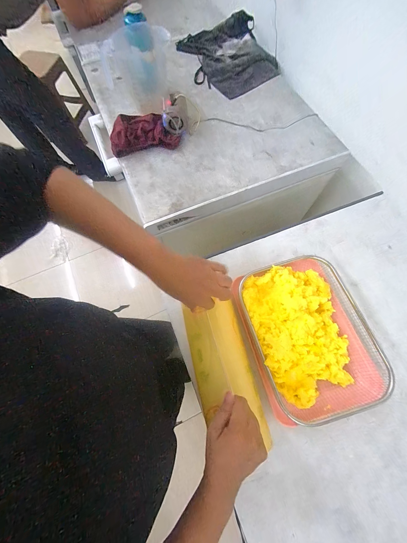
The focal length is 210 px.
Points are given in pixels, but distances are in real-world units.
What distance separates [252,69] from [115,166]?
1.965ft

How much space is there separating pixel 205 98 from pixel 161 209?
1.470ft

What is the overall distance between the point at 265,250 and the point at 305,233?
11.7cm

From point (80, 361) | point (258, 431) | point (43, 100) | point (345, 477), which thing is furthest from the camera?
point (43, 100)

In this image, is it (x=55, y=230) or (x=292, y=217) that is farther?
(x=55, y=230)

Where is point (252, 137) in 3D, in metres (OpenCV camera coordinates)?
(0.159, -0.431, 0.680)

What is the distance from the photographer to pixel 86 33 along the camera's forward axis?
1063 mm

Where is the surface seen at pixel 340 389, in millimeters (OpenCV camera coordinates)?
(265, 227, 400)

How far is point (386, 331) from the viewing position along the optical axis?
441 millimetres

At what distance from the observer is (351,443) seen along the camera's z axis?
376 mm

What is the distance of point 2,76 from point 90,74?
0.688 metres

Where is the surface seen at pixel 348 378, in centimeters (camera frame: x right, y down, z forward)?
(27.7, 20.5, 39.7)

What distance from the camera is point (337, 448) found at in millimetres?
375

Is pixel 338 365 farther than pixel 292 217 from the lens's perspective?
No

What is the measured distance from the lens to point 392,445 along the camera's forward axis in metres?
0.373

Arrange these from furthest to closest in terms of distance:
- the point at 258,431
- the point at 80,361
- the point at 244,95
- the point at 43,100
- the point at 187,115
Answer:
the point at 43,100
the point at 244,95
the point at 187,115
the point at 80,361
the point at 258,431

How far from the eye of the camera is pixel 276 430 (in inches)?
15.04

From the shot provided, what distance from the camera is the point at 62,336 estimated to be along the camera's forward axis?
1.776 feet

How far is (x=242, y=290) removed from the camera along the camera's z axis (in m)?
0.443

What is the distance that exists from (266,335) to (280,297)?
0.085 meters

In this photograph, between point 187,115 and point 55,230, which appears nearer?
point 187,115

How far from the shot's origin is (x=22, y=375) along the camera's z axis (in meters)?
0.444

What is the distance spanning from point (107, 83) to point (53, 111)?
2.720 feet
